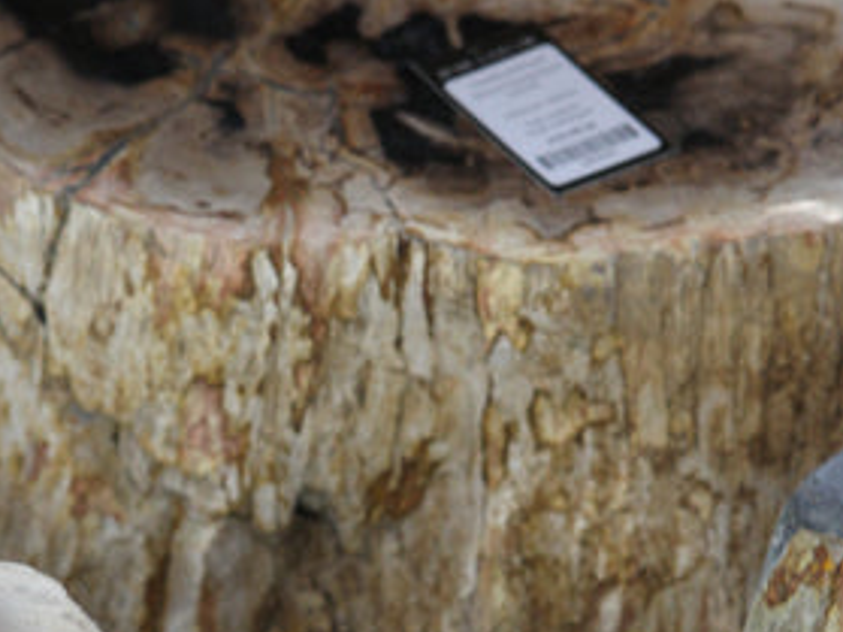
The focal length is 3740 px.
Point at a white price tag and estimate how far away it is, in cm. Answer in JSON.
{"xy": [551, 116], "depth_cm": 123.5}
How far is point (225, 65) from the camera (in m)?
1.265
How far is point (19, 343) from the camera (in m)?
1.256
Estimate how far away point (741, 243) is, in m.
1.186
